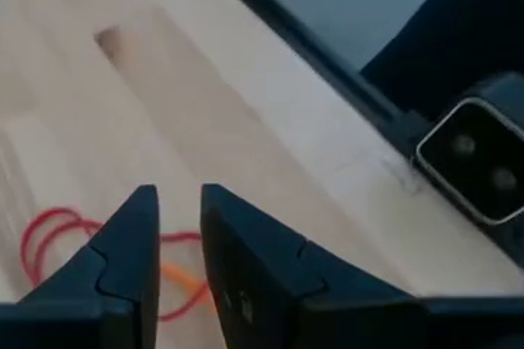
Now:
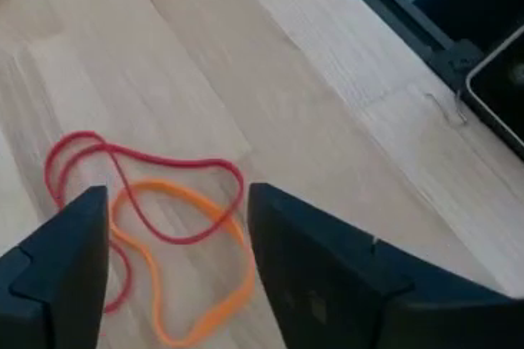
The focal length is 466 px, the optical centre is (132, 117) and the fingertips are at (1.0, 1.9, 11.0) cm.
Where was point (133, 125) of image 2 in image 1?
[108, 199]
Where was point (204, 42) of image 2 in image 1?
[173, 116]
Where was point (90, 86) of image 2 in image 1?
[65, 161]
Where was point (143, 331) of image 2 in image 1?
out of view
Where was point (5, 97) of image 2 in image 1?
out of view
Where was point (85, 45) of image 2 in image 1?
[58, 120]
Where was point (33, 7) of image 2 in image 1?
[8, 84]
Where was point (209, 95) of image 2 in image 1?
[181, 168]
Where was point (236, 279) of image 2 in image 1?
out of view
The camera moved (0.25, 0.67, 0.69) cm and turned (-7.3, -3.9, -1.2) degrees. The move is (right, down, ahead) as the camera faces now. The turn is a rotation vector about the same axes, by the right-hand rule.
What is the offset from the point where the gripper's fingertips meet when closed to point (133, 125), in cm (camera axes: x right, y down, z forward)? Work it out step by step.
Same point in image 1: (108, 199)
Lens distortion: small
Corrected for the turn = (108, 199) rotated by (7.3, 3.9, 1.2) degrees = (139, 139)
Disparity in y = 139 - 125 = 14 px
Pixels from centre = 139 - 117 = 22 px
Depth = (focal length * move down - pixels from centre * move ahead) / disparity = (466 * 0.67 - 22 * 0.69) / 14 = (312.22 - 15.18) / 14 = 297.04 / 14 = 21.2 cm
Right of the camera = (x - centre x) * depth / focal length = (133 - 132) * 21.2 / 466 = 0.0 cm
Down from the camera = (y - centre y) * depth / focal length = (125 - 117) * 21.2 / 466 = 0.4 cm
From the fingertips = (right, down, depth) - fingertips = (0.0, 0.4, 21.2) - (1.0, 1.9, 11.0) = (-1.0, -1.5, 10.2) cm
Between the fingers? no
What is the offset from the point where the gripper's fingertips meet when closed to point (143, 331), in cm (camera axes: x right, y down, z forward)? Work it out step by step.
Same point in image 1: out of view, so can't triangulate
Depth: about 16.6 cm
Right of the camera = (x - centre x) * depth / focal length = (143 - 132) * 16.6 / 466 = 0.4 cm
Down from the camera = (y - centre y) * depth / focal length = (331 - 117) * 16.6 / 466 = 7.6 cm
From the fingertips = (right, down, depth) - fingertips = (0.4, 7.6, 16.6) - (1.0, 1.9, 11.0) = (-0.6, 5.7, 5.6) cm
Between the fingers? no
